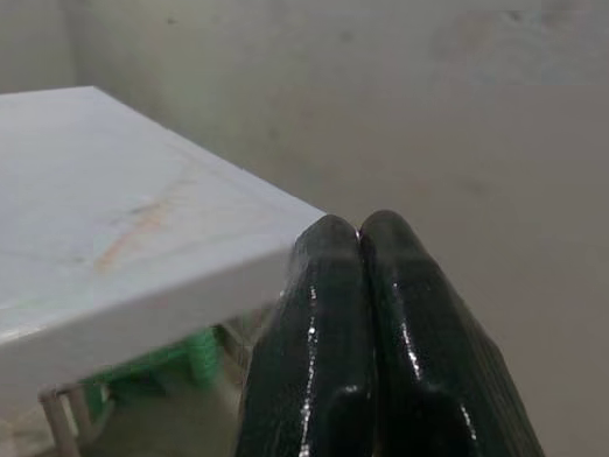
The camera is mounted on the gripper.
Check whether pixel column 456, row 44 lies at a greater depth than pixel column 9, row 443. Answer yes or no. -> no
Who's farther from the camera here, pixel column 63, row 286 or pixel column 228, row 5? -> pixel column 228, row 5
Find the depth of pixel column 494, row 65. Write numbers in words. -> four hundred eighty-nine millimetres
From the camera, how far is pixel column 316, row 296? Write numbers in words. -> sixty-seven millimetres
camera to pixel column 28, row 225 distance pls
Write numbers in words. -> three hundred forty-one millimetres
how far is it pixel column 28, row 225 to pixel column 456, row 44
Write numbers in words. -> four hundred fifty-three millimetres
